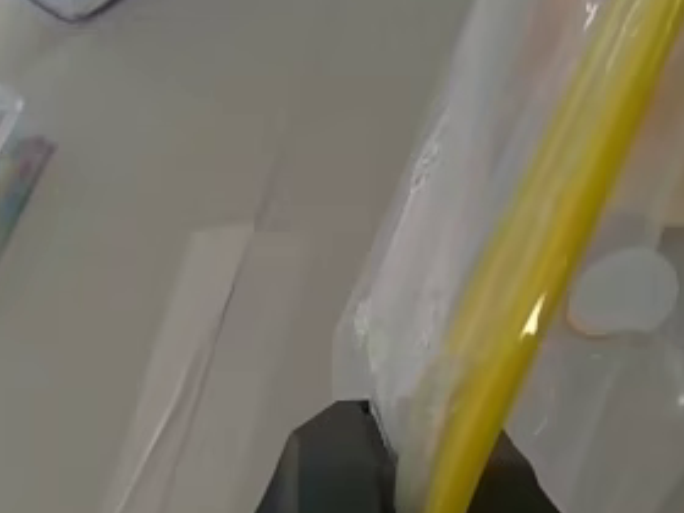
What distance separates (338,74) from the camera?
0.294 meters

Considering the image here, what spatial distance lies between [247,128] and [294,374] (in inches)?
4.36

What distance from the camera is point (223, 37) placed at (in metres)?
0.364

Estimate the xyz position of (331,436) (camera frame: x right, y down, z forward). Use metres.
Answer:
(-0.001, 0.015, 0.080)

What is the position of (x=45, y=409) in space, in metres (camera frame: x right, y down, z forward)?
(-0.103, 0.053, 0.327)

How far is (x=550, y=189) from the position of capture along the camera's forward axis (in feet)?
0.217

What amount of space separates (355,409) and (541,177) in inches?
1.22

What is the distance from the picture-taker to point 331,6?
318 mm

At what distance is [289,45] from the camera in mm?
326

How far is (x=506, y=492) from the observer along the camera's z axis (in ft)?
0.227

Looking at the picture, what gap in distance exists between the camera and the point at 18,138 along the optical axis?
16.85 inches

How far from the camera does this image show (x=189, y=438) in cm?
25.5

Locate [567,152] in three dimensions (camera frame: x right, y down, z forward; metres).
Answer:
(0.015, -0.007, 0.066)

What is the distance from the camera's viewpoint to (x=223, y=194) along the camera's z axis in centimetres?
30.8
